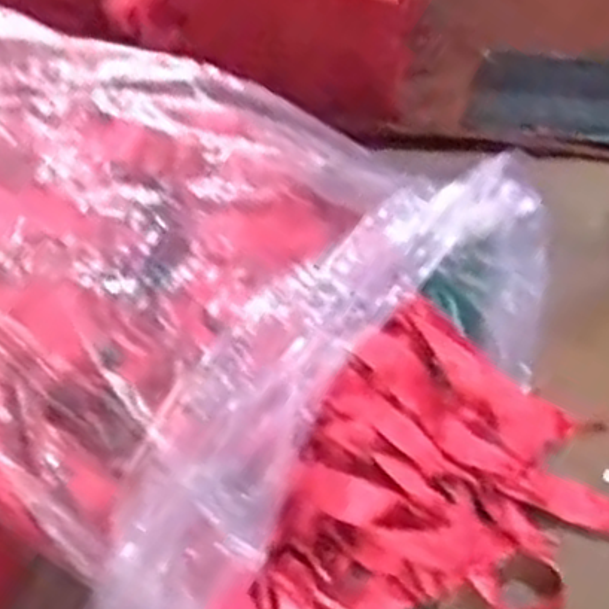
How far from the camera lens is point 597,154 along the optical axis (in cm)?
65.7

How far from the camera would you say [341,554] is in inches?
20.12

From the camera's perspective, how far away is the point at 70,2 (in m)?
0.71

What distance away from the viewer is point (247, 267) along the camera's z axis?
1.661 ft

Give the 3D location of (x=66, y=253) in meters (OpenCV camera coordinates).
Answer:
(-0.102, -0.022, 0.471)

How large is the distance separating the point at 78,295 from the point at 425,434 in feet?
0.58

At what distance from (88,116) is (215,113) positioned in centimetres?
6.0

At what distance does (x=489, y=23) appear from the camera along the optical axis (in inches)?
35.84

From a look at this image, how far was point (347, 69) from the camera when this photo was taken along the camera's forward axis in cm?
66.7

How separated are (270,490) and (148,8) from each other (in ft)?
1.21

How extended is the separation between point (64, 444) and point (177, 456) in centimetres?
5.6

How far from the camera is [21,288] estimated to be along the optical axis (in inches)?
18.33

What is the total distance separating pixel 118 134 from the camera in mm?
509

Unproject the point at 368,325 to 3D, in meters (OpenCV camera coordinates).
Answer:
(0.029, 0.009, 0.470)

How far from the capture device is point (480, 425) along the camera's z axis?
1.776 feet

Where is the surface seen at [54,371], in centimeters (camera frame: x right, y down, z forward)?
(-10.8, 2.9, 47.4)

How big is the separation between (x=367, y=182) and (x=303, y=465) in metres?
0.14
